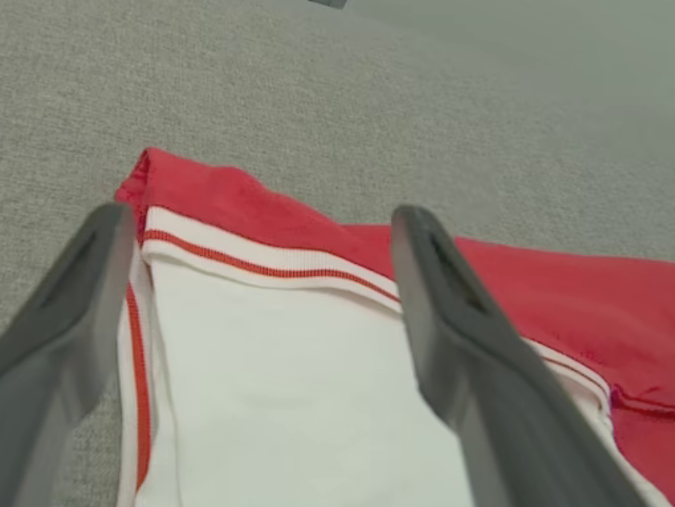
Prompt: Depth estimate for the spot at pixel (405, 128), please. (in m)
Response: 0.330

Prompt: Estimate, in the real 3D scene, the distance from the spot at pixel (44, 40) to the spot at pixel (405, 128). (in m)
Response: 0.178

Prompt: Based on this photo, what's the distance between the spot at pixel (521, 31) and the spot at pixel (218, 477), in m?
Response: 0.760

Prompt: Give me the direct distance from the spot at pixel (529, 232) to the spot at pixel (419, 470). (in m)
Response: 0.149

Prompt: From the camera's point of view, is the spot at pixel (218, 477) more than 0.32 m away? Reply YES or NO.
Response: NO

